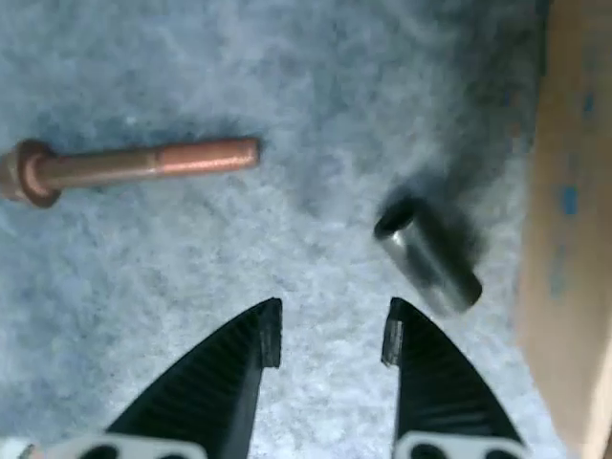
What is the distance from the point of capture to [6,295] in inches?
6.42

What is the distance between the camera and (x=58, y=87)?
130mm

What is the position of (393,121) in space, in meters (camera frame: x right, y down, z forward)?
(0.022, -0.032, 0.126)

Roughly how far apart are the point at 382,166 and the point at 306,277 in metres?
0.046

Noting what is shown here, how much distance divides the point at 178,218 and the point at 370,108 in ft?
0.236

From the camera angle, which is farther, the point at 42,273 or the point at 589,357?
the point at 42,273

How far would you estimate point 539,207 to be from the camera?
12.7 cm

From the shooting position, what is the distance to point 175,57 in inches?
4.88

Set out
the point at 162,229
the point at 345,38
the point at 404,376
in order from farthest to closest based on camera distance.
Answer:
the point at 162,229, the point at 345,38, the point at 404,376

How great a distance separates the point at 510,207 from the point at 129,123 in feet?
0.392

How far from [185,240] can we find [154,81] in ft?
0.168

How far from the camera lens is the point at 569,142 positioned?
4.23 inches

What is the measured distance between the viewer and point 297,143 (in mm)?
131

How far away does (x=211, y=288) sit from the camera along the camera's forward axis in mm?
153

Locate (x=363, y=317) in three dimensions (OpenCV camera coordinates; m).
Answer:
(0.016, 0.031, 0.153)

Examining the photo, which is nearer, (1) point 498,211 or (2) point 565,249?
(2) point 565,249

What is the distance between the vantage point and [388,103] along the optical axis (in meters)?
0.124

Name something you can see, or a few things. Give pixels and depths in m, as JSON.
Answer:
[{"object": "cardboard box wall", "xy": [573, 238], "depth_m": 0.107}, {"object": "bolt", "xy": [133, 165], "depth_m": 0.134}, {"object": "dark sleeve", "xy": [427, 254], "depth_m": 0.140}]
